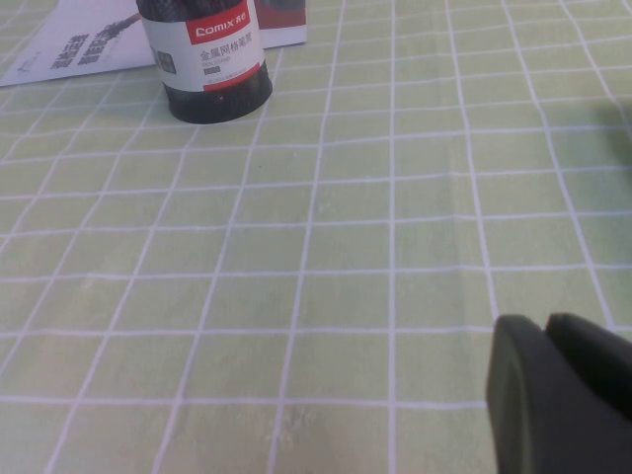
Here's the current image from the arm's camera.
Prompt: I'm trying to figure out how much farther back the point at [133, 268] is than the point at [528, 270]. Any idea? Answer in a sentence.
Response: The offset in depth of the point at [133, 268] relative to the point at [528, 270] is 5.0 cm.

Prompt: Along the viewing direction, how far away is the point at [171, 390]? Answer in a sentence.
Response: The point at [171, 390] appears at a camera distance of 27.1 cm.

Prompt: Give the depth of the point at [396, 429] relative to the camera. Answer in a sentence.
Response: The z-distance from the camera to the point at [396, 429] is 23.7 cm.

Prompt: Tell me the distance between the camera and the point at [205, 394]. Answer in a sentence.
Response: In this image, the depth of the point at [205, 394] is roughly 26.5 cm.

